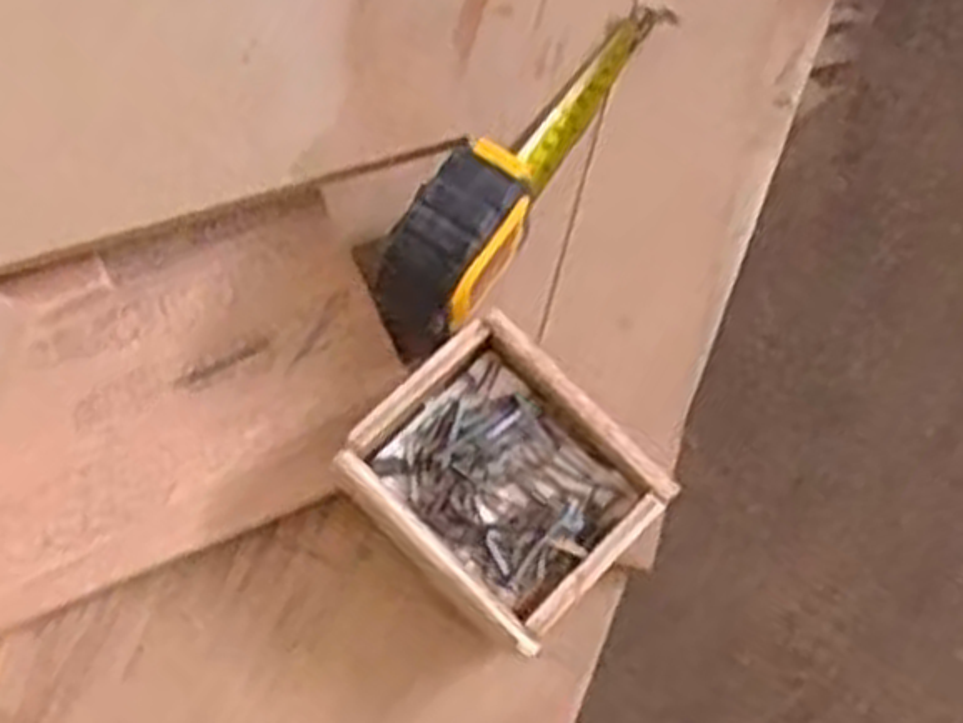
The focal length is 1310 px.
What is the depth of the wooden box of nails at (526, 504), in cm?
55.5
